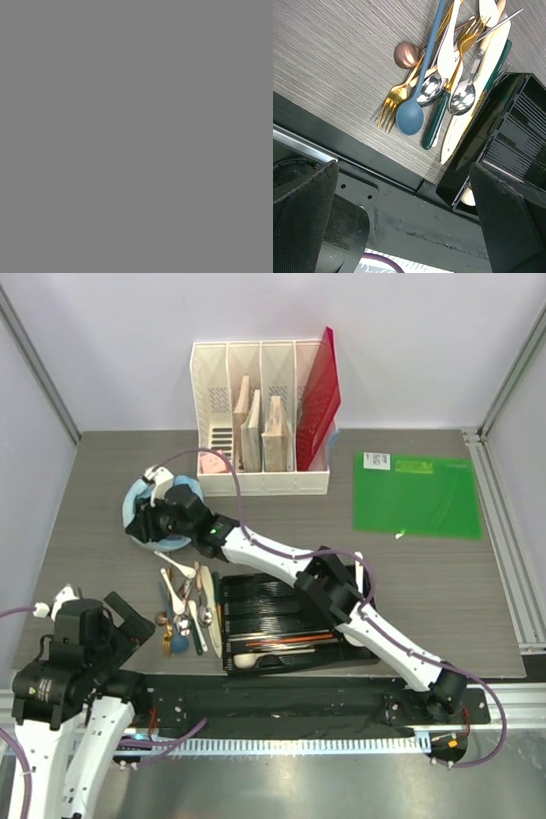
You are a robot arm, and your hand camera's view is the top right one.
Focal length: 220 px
1. Let me know the depth of the gold fork at pixel 392,102.
~28 centimetres
2. fingertips—the tray at pixel 538,128 distance?
~35 centimetres
3. How far should you strafe to line up with the gold fork at pixel 392,102?
2 centimetres to the left
4. What's the fingertip-to-target distance if the target is the blue spoon at pixel 410,116?
~14 centimetres
